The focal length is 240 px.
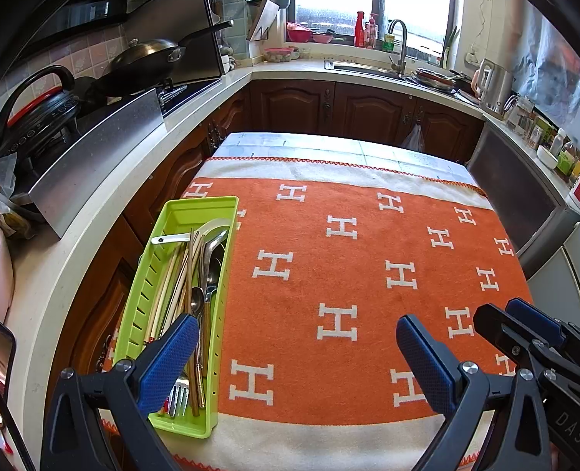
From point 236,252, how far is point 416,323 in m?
0.263

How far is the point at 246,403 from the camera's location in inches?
7.59

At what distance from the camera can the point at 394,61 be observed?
993 millimetres

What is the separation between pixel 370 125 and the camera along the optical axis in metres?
0.929

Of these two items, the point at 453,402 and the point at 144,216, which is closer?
the point at 453,402

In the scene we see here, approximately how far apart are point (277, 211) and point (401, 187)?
0.251 m

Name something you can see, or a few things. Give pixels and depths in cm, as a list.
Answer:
- utensils (198, 292): 25.8 cm
- orange blanket (365, 281): 29.0 cm
- green tray (141, 296): 24.2 cm

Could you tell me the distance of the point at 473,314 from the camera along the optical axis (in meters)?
0.246

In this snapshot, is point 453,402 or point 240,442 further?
point 240,442

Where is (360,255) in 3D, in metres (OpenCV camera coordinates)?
(0.097, 0.028, 0.316)

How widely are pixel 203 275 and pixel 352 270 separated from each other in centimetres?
19.0

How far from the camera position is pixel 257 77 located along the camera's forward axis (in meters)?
0.826

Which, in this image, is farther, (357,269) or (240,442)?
(357,269)

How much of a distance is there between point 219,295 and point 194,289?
0.159ft

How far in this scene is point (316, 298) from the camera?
0.276 meters

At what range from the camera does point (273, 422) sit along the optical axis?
180 mm

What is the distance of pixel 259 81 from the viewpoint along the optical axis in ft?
2.769

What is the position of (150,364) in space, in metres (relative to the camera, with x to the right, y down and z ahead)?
(-0.051, 0.046, 0.066)
